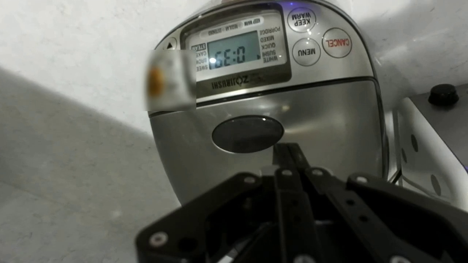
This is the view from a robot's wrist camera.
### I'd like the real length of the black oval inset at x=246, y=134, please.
5.9 centimetres

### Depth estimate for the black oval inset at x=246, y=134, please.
21.7 centimetres

